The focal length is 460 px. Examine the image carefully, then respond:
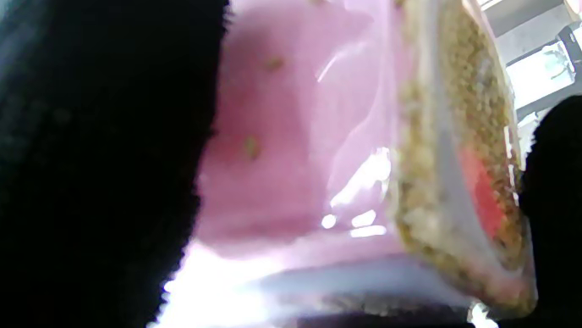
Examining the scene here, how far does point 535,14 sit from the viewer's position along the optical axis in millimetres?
745

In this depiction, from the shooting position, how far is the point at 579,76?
2.137ft

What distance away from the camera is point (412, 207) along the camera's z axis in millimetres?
62

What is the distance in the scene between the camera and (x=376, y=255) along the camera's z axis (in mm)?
65

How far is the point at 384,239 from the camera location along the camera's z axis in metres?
0.064
